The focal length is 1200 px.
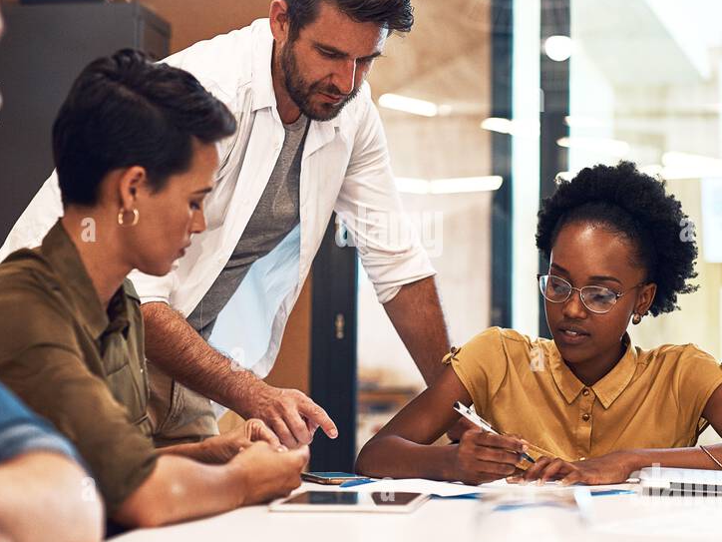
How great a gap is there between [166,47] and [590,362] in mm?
2189

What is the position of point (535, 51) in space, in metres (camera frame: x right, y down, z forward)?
(0.60, -0.76, 4.15)

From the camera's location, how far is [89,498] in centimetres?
120

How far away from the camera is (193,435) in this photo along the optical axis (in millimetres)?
2274

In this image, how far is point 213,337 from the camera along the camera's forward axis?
285 cm

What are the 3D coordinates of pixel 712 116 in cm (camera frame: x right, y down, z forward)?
(122, -54, 412)

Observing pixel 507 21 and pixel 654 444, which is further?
pixel 507 21

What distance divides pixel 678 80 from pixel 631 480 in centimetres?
243

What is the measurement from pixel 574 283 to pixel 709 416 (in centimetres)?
37

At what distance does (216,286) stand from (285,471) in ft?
3.38

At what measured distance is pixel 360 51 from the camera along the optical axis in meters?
2.43

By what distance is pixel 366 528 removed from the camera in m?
1.47

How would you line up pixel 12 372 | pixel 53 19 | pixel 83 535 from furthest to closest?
pixel 53 19 > pixel 12 372 > pixel 83 535

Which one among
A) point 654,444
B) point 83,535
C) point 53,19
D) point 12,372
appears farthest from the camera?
point 53,19

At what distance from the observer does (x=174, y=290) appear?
255 centimetres

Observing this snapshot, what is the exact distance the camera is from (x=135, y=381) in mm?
1819

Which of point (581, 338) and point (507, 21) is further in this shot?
point (507, 21)

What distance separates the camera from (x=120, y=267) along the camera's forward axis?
1694 mm

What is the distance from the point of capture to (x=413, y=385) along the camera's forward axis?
414 centimetres

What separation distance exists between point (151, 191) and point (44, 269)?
0.61 ft

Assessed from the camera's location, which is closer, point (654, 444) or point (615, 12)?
point (654, 444)

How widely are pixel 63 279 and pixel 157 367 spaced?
720 millimetres

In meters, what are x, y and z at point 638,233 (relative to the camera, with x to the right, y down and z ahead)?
(0.58, -0.08, 2.50)
